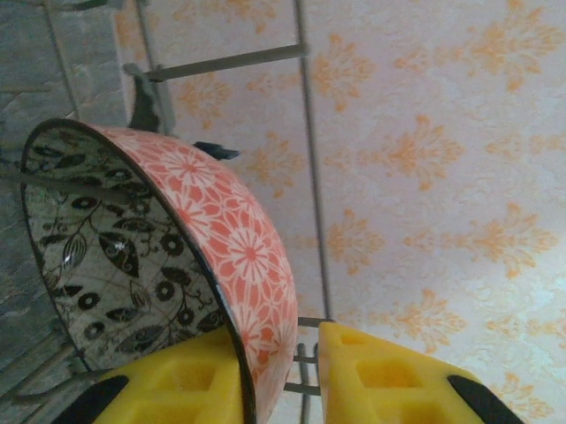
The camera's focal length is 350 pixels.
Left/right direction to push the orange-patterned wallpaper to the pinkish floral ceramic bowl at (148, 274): left.
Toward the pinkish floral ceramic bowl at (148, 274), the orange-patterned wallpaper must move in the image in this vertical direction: down.
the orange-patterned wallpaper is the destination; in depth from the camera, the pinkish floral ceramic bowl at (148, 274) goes farther
